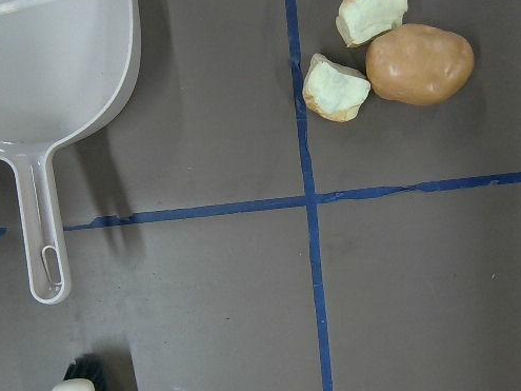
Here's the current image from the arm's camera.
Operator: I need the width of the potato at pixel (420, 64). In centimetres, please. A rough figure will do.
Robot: 9 cm
